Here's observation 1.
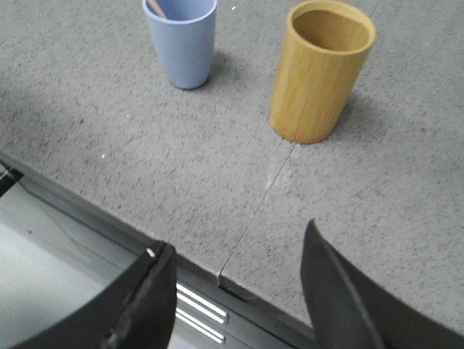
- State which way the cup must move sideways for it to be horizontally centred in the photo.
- Left.
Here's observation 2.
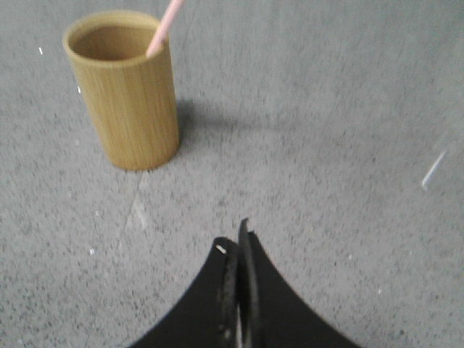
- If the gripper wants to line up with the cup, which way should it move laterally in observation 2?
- Left.
